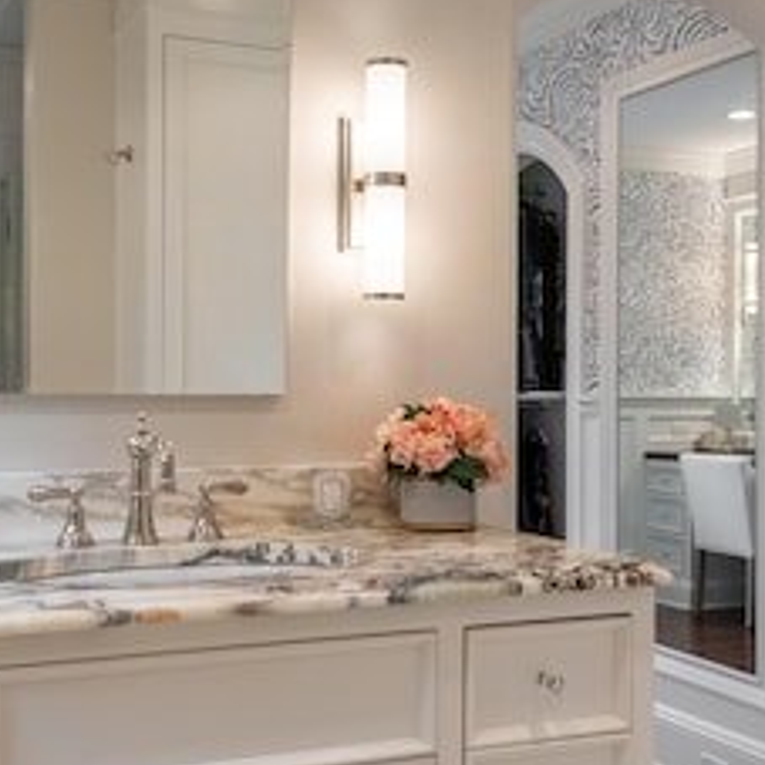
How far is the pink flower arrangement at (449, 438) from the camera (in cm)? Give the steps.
Opposite edges: (375, 437), (506, 455)
True size ≈ 23.3 cm
Size in the image = √((506 − 375)² + (455 − 437)²) = 132 px
Focal length ≈ 1240 px
Distance from the camera = focal length × true size ÷ size in the image = 1240 × 23.3 ÷ 132 = 218.9 cm
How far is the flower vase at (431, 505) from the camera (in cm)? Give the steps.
Opposite edges: (395, 504), (477, 506)
True size ≈ 14.8 cm
Size in the image = √((477 − 395)² + (506 − 504)²) = 82 px
Distance from the camera = focal length × true size ÷ size in the image = 1240 × 14.8 ÷ 82 = 223.8 cm
